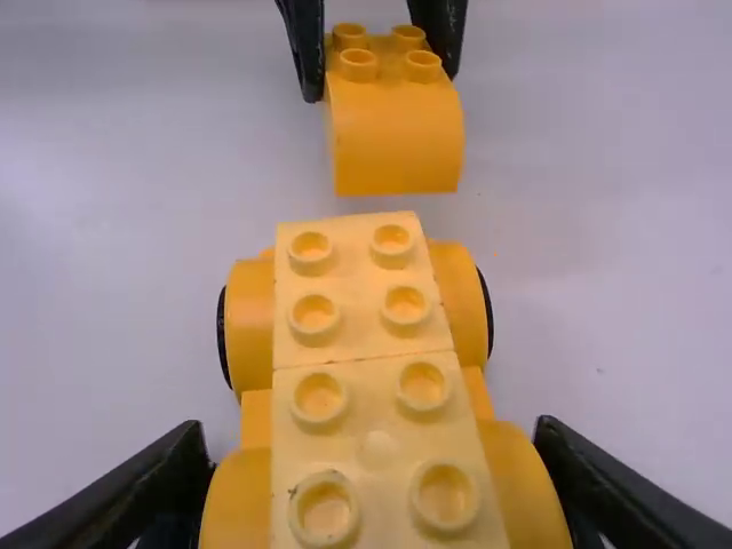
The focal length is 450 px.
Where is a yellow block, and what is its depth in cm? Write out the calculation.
Pixel: (395, 132)
Endpoints: (326, 110), (460, 105)
Apparent span = sqrt((460 - 326)**2 + (110 - 105)**2) = 134 px
Actual span ~ 3.3 cm
Distance from the camera = focal length * actual span / apparent span = 450 * 3.3 / 134 = 11.1 cm
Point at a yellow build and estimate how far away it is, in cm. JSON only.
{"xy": [374, 443], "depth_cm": 6.7}
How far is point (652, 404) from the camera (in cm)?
11.3
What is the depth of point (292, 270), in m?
0.091
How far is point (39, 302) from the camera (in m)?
0.136
